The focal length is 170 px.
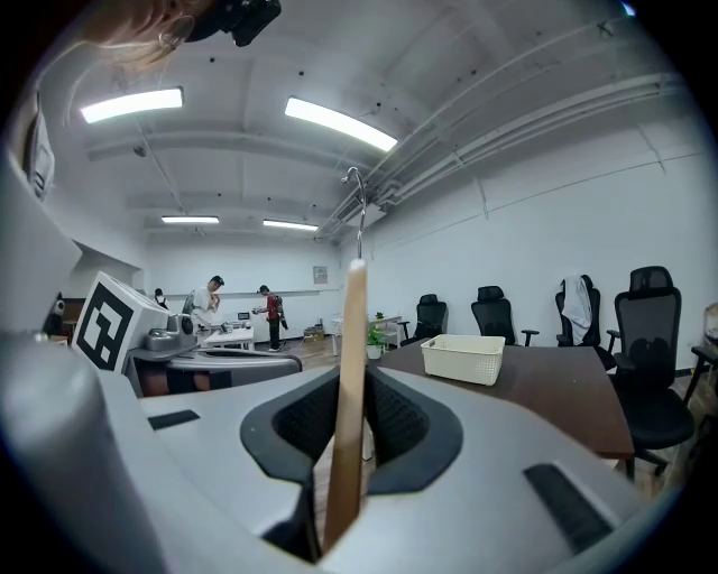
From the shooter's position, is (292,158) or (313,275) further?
(313,275)

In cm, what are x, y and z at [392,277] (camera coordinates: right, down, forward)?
(68.4, -14.6, 354.9)

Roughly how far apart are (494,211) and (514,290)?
1.08 metres

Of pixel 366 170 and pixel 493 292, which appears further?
pixel 366 170

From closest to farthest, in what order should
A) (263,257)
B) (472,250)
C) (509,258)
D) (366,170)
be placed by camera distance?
(509,258) → (472,250) → (366,170) → (263,257)

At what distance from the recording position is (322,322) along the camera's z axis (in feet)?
17.02

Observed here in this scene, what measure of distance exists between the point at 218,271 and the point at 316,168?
3589 mm

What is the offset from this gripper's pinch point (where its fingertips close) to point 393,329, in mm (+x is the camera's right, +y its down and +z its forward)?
(702, 880, 3324)

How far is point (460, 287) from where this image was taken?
2.31 metres

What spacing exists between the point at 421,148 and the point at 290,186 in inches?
97.94

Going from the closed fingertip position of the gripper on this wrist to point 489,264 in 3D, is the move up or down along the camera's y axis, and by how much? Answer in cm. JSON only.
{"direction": "up", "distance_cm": 32.5}

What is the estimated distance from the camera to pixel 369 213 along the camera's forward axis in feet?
10.96

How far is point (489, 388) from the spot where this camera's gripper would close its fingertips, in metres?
0.74

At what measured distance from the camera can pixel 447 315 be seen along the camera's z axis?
8.173 ft

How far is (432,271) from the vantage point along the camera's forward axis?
2.73 metres

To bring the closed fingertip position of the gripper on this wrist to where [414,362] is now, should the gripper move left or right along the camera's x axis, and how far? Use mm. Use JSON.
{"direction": "right", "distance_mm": 335}

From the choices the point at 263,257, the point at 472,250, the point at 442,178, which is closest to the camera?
the point at 472,250

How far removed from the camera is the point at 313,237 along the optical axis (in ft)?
16.10

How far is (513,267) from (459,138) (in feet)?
6.83

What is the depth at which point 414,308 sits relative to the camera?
3045mm

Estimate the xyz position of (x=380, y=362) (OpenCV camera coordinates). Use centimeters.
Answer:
(13.1, 49.0, 99.8)

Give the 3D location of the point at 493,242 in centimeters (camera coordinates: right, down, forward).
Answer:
(176.0, -55.1, 187.1)

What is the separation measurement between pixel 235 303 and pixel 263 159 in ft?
11.45

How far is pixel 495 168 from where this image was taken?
1691 mm

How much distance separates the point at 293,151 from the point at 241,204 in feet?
5.76

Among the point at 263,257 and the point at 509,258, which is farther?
the point at 263,257

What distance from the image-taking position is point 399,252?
336.6cm
